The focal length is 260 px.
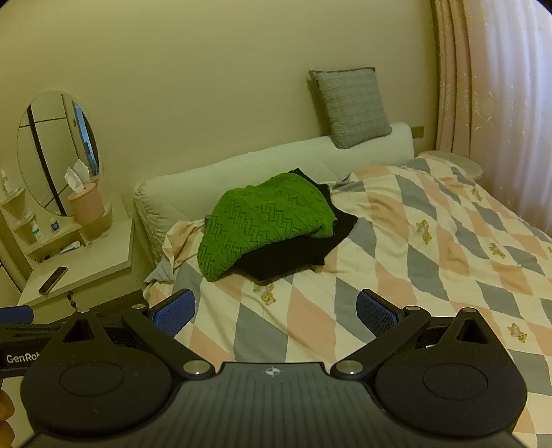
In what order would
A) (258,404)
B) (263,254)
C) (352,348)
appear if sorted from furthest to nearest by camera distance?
1. (263,254)
2. (352,348)
3. (258,404)

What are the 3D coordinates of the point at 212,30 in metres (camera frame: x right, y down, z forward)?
(-0.265, -0.852, 0.802)

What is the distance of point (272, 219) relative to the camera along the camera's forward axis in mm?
693

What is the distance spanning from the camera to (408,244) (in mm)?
732

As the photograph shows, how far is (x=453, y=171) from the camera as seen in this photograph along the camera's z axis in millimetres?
1008

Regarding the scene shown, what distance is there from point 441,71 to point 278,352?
1969 millimetres

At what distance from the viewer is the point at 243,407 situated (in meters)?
0.045

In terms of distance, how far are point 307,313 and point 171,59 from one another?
104.0 cm

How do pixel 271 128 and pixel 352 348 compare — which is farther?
pixel 271 128

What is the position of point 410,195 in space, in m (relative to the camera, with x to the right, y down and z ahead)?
(0.449, -0.135, 0.780)

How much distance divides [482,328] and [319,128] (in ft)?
4.274

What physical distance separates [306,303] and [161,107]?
2.988ft

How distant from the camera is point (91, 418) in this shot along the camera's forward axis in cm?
3.2

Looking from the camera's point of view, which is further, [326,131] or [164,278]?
[326,131]

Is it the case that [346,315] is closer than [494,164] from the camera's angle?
Yes

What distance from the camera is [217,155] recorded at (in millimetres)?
1080

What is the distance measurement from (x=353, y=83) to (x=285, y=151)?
50.6 centimetres

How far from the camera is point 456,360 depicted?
0.169 ft

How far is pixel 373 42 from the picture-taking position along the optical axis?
1094 mm

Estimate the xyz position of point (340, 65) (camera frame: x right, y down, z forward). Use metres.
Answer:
(0.330, -0.875, 1.103)

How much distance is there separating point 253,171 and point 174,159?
0.346 metres

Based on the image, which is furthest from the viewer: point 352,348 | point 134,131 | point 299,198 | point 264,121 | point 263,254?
point 264,121

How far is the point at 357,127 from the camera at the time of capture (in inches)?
44.69
